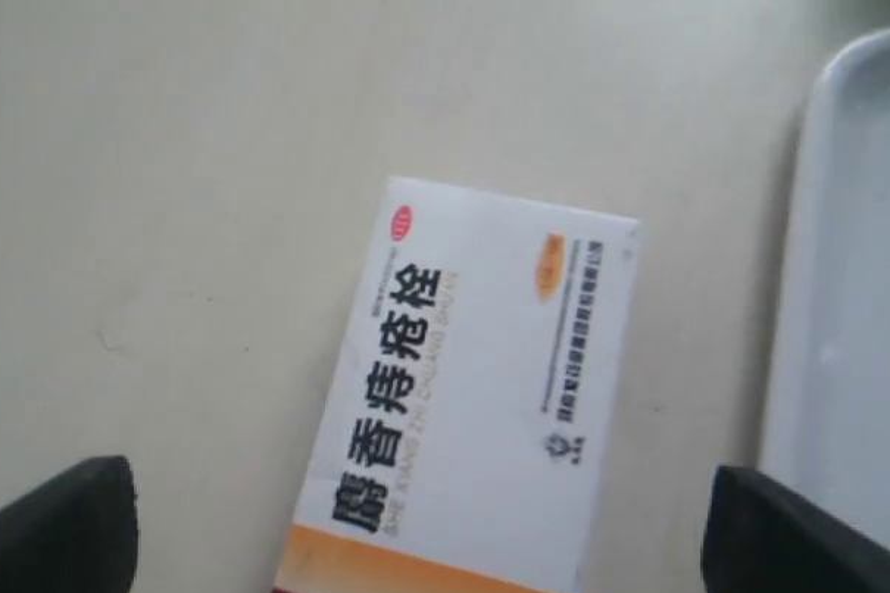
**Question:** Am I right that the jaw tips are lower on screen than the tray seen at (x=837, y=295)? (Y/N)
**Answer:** Y.

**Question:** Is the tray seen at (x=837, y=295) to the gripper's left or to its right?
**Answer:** The answer is right.

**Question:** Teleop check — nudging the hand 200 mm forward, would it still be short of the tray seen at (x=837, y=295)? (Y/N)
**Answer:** N

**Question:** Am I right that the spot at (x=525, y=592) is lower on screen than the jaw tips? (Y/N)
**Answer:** Y.

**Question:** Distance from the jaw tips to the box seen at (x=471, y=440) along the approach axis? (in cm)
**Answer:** Roughly 1.9 cm ahead of the tips.

